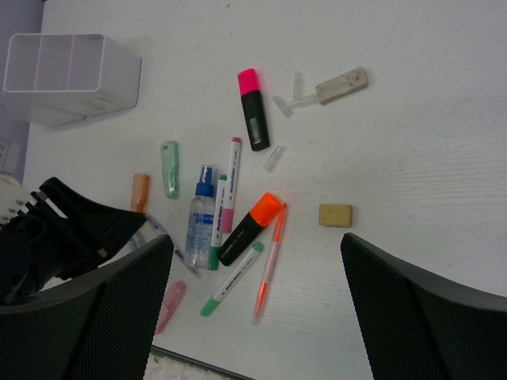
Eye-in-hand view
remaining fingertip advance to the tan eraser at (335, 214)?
about 10.5 centimetres

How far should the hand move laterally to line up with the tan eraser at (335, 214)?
7.8 centimetres to the right

